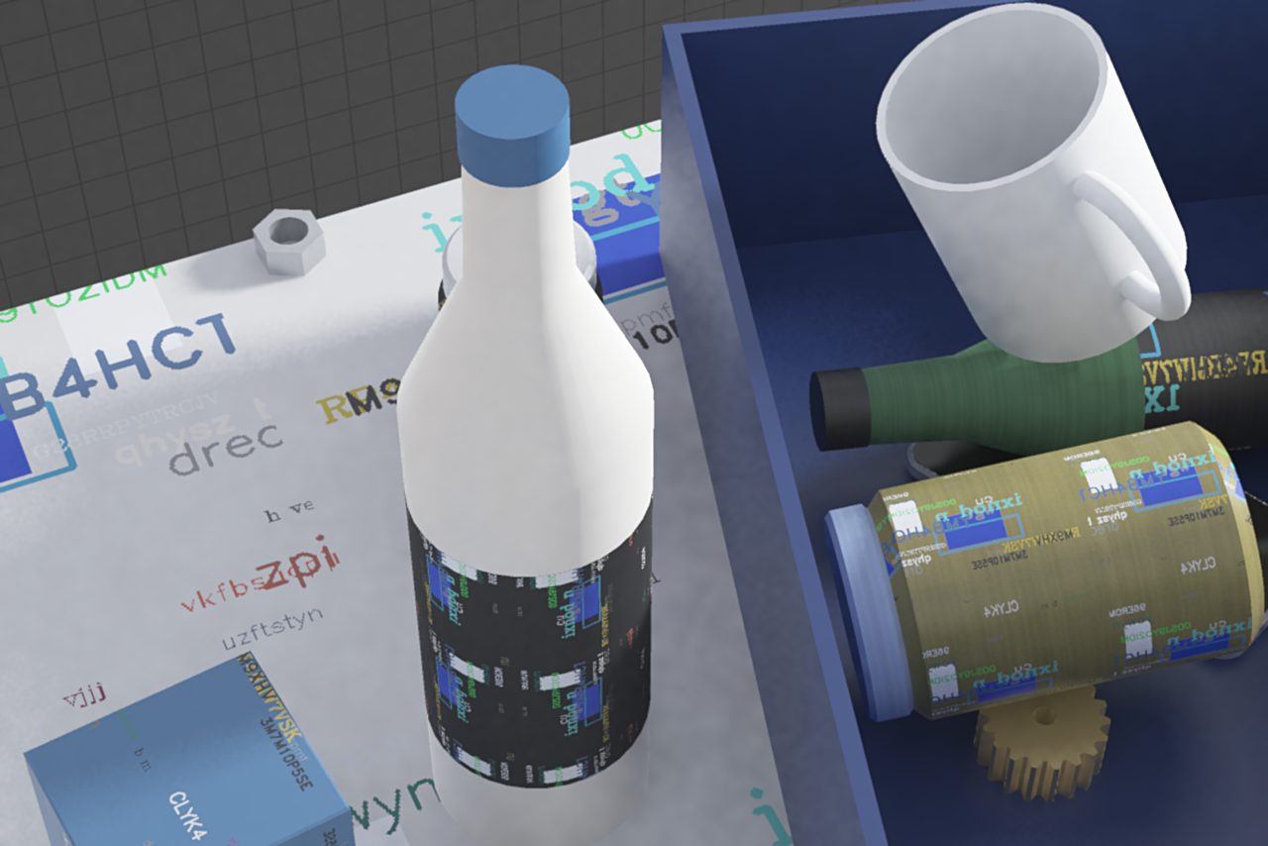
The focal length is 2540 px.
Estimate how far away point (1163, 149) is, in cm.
105.6
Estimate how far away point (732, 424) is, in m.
0.904
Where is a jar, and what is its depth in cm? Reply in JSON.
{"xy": [1046, 574], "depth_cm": 82.5}
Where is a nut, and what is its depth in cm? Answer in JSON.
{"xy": [288, 231], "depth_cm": 106.5}
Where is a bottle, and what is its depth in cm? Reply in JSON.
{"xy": [1066, 397], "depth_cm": 92.7}
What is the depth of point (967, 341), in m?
1.026
